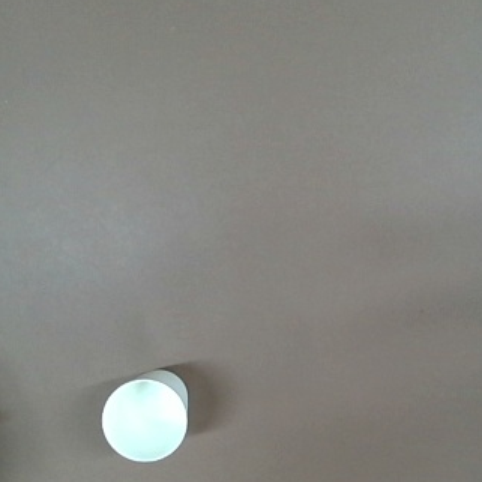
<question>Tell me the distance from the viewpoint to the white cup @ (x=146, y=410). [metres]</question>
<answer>~0.518 metres</answer>
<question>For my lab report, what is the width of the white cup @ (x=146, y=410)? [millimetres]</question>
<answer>~75 millimetres</answer>
